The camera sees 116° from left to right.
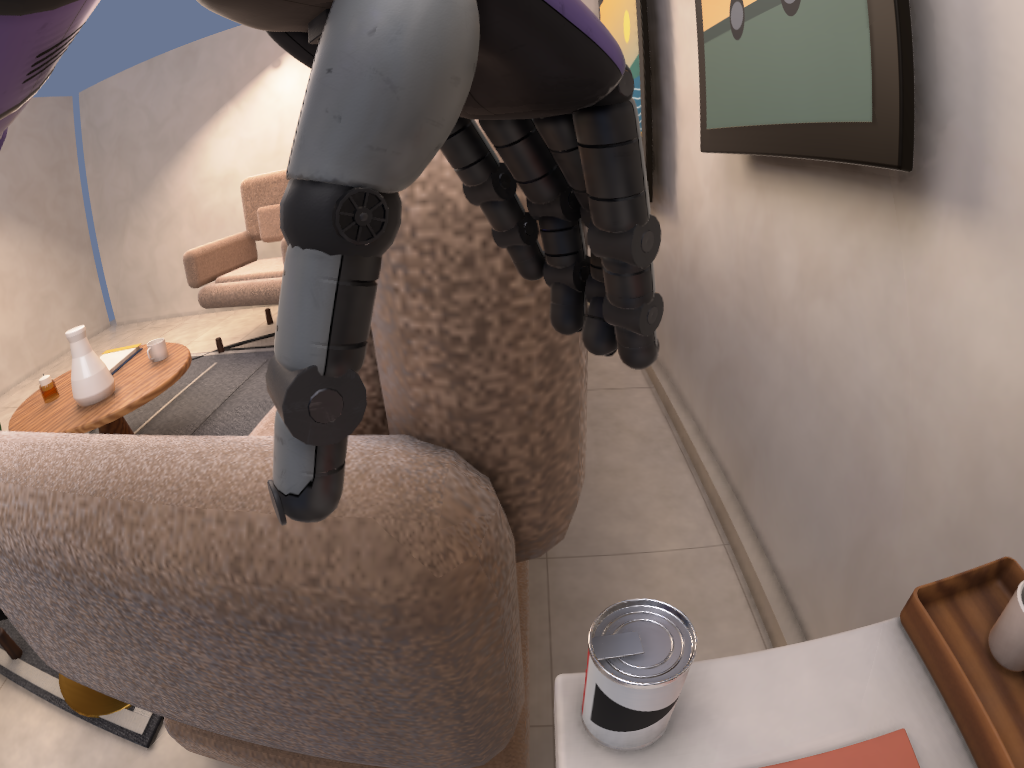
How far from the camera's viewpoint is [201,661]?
0.395 metres

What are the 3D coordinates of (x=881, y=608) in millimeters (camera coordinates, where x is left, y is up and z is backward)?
(-758, -460, -772)

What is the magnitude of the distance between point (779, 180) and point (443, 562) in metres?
1.337

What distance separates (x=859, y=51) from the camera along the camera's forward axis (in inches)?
22.43

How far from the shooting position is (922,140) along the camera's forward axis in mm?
607

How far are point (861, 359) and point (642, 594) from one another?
91.0 cm

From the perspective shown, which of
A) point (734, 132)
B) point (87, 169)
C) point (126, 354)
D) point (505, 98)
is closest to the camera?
point (505, 98)

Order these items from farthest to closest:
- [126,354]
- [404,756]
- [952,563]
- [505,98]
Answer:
[126,354]
[952,563]
[404,756]
[505,98]

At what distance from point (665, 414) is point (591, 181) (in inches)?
88.86

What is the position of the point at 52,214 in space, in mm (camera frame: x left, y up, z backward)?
(4918, 1814, -3611)

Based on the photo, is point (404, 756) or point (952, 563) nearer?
point (404, 756)

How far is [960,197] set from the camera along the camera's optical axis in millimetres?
547

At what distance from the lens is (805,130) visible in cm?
80.9

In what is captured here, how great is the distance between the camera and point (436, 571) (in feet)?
1.155

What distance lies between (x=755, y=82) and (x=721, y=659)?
1226mm

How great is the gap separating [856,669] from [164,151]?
5.826 metres

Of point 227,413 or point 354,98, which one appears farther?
point 227,413

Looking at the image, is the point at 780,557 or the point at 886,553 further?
the point at 780,557

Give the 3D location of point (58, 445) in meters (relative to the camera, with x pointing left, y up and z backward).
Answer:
(0.542, -0.074, -0.431)

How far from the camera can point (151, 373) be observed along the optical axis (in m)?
2.005

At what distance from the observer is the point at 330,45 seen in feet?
0.384

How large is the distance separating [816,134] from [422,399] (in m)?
0.896

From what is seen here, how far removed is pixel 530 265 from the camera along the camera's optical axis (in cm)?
32.1
